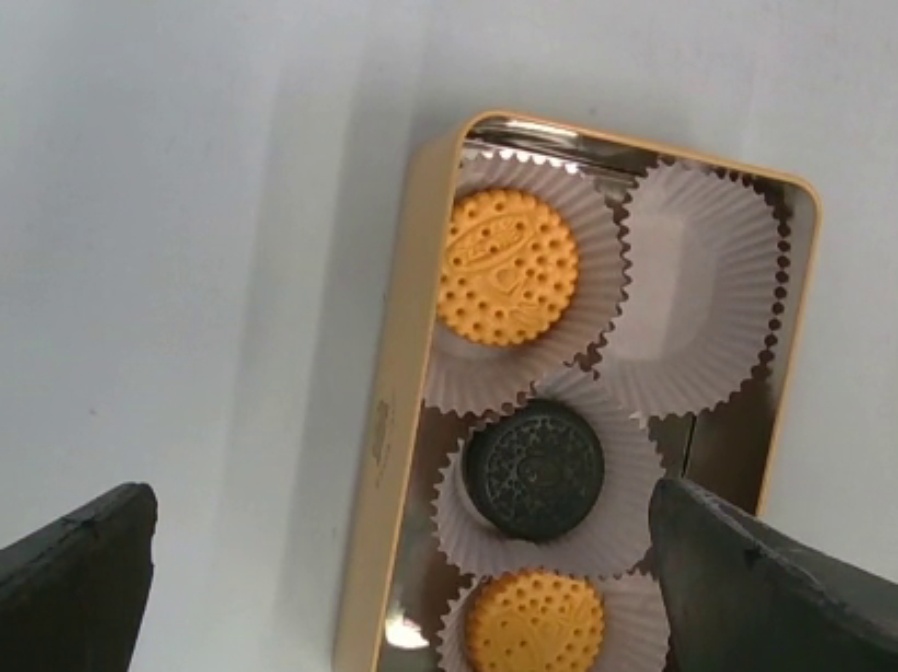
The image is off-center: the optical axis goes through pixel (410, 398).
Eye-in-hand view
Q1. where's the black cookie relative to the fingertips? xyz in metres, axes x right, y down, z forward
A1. (0.041, 0.005, 0.125)

